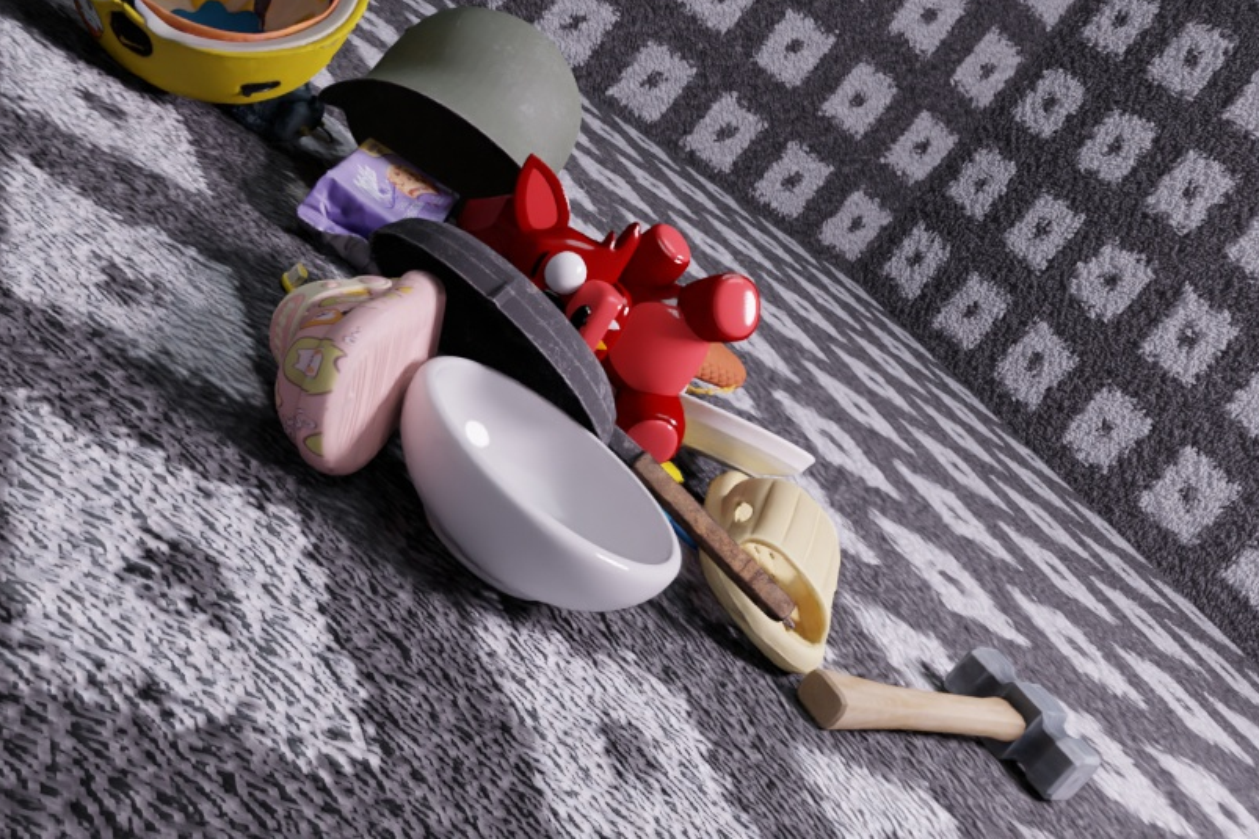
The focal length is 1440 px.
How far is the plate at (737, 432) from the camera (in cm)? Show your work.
Opposite edges: (679, 399), (814, 462)
Physical size parallel to the image plane ≈ 12.1 cm
Apparent size = √((814 − 679)² + (462 − 399)²) = 149 px
Distance = focal length × physical size ÷ apparent size = 1440 × 12.1 ÷ 149 = 116.9 cm
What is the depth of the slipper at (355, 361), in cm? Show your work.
Opposite edges: (348, 277), (348, 474)
Physical size parallel to the image plane ≈ 10.8 cm
Apparent size = 474 − 277 = 197 px
Distance = focal length × physical size ÷ apparent size = 1440 × 10.8 ÷ 197 = 78.9 cm
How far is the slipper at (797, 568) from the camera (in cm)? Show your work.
Opposite edges: (784, 479), (784, 671)
Physical size parallel to the image plane ≈ 13.6 cm
Apparent size = 671 − 479 = 192 px
Distance = focal length × physical size ÷ apparent size = 1440 × 13.6 ÷ 192 = 102.0 cm
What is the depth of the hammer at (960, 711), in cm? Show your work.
Opposite edges: (806, 674), (1098, 768)
Physical size parallel to the image plane ≈ 21.6 cm
Apparent size = √((1098 − 806)² + (768 − 674)²) = 307 px
Distance = focal length × physical size ÷ apparent size = 1440 × 21.6 ÷ 307 = 101.3 cm
